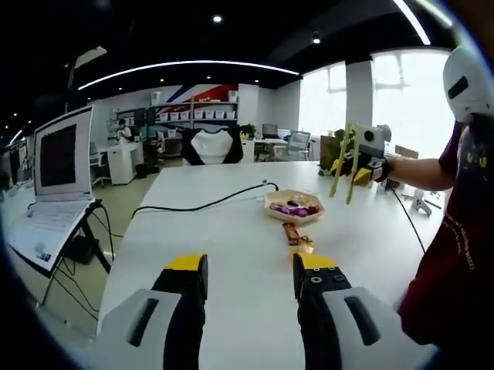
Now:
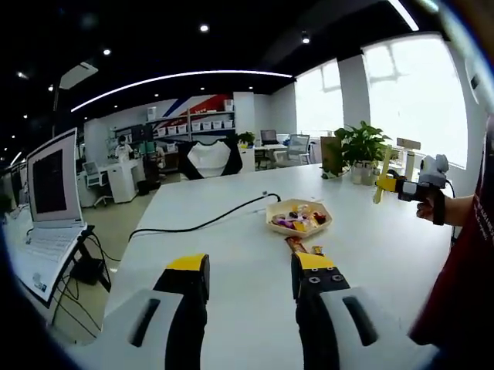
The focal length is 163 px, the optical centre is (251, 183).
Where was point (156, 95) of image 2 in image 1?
[161, 80]
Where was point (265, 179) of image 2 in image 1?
[265, 170]
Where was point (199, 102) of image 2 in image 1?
[204, 91]
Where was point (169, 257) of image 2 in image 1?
[170, 235]
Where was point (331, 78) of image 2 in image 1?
[337, 80]
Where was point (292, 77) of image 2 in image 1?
[299, 75]
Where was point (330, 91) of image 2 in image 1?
[335, 92]
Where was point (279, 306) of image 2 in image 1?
[273, 280]
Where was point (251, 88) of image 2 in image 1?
[256, 81]
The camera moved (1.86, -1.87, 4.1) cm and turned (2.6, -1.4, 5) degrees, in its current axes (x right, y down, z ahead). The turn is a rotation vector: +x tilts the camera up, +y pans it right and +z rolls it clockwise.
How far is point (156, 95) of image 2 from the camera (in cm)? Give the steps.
Same point in image 1: (161, 80)
Lens distortion: too large to triangulate
Depth ≈ 382.1 cm
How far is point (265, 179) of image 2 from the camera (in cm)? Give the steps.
Same point in image 1: (265, 170)
Lens distortion: small
Corrected for the turn = (265, 170) rotated by (-2.6, 1.4, -5) degrees = (268, 176)
Disparity in x = 268 − 265 = 3 px, too small to triangulate
Depth ≈ 95.8 cm
